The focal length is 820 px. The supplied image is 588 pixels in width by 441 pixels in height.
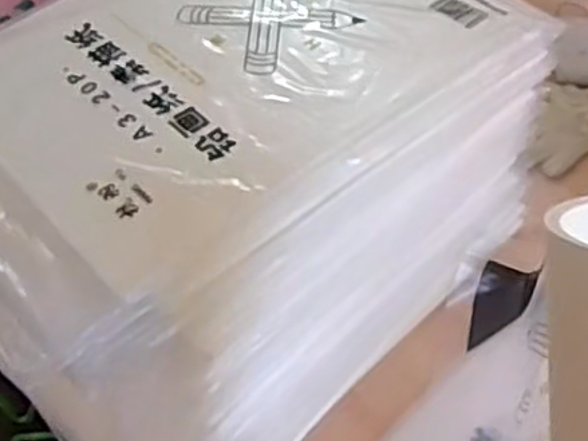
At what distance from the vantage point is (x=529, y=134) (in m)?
0.802

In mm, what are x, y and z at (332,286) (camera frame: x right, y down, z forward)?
(33, 50, 668)

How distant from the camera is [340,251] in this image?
25.38 inches

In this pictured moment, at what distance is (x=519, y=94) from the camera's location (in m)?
0.729

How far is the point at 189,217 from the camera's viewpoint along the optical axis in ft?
1.823

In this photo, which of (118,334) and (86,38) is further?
(86,38)

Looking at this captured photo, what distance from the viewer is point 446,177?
71.8cm

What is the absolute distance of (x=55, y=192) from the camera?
0.568 meters

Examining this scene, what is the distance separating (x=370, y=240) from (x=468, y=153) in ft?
0.426

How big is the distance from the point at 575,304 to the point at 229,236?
0.301m

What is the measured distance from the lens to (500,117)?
28.61 inches

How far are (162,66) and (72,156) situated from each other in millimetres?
105

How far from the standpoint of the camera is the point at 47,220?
0.550 meters

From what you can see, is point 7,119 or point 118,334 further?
point 7,119

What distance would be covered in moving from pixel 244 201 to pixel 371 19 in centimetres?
22.2

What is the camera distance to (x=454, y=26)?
2.193ft

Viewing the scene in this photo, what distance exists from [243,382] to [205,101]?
213 millimetres

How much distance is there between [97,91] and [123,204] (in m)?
0.115

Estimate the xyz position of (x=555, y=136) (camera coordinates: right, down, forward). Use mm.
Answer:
(325, -106, 988)

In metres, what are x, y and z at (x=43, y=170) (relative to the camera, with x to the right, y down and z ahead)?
(-0.173, -0.037, 0.583)
